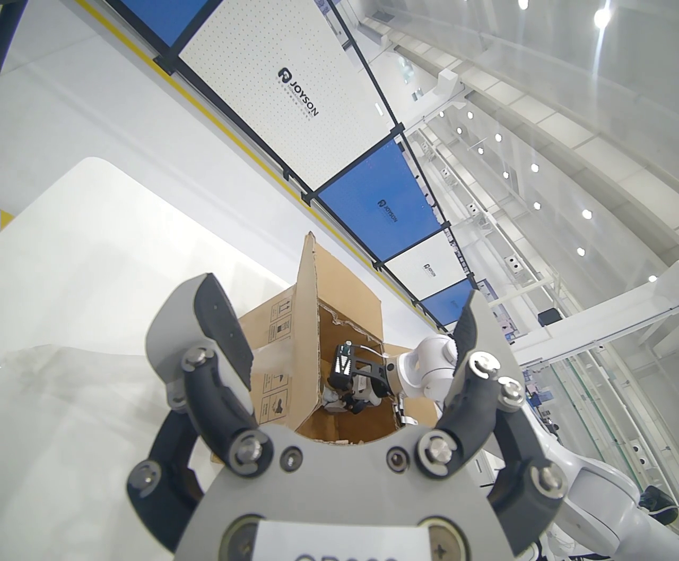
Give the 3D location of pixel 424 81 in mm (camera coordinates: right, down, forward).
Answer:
(2076, -5259, 6440)

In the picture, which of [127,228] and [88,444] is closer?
[88,444]

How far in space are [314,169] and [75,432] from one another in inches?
98.04

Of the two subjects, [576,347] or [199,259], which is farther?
[576,347]

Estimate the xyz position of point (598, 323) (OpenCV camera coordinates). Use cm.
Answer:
(460.7, 77.9, 432.4)

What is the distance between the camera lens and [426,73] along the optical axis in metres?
6.427

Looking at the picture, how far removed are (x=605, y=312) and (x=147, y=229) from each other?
6436 millimetres

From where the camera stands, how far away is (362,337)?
579mm

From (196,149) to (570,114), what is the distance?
22.215ft

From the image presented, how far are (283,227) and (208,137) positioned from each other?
0.808m

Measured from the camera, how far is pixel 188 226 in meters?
0.498

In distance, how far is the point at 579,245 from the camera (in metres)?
5.407

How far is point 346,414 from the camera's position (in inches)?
22.39

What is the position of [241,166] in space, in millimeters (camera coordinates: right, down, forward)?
(-807, -884, 1927)

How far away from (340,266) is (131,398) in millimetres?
417

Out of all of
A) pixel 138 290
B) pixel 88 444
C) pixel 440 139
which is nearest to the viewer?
pixel 88 444

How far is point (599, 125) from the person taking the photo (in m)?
4.284

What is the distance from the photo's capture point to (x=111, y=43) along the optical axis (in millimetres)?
1332

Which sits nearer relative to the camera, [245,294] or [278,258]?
[245,294]

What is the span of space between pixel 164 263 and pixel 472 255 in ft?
23.082

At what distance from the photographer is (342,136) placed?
2207mm

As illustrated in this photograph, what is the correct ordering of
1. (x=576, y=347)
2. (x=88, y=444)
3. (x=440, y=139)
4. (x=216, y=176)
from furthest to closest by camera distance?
(x=440, y=139) → (x=576, y=347) → (x=216, y=176) → (x=88, y=444)

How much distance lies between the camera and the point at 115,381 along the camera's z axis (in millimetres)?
295
